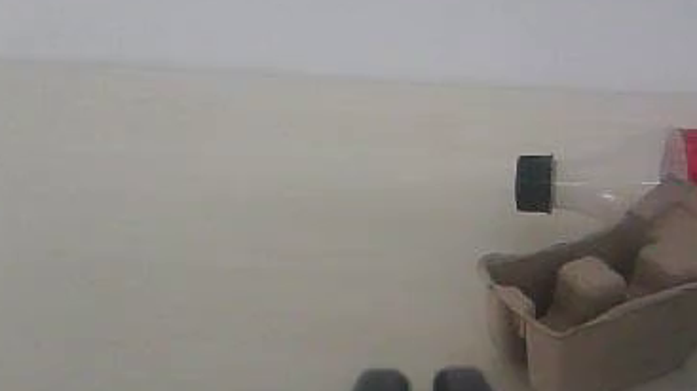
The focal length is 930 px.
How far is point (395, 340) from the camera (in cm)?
44.0
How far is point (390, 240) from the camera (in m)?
0.516
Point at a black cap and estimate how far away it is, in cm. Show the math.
Pixel: (534, 183)
Edges: (534, 156), (534, 211)
Apparent size = 211 - 156 = 55 px
Real size ~ 3.1 cm
Depth = focal length * real size / apparent size = 930 * 3.1 / 55 = 52.4 cm
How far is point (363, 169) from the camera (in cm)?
58.7
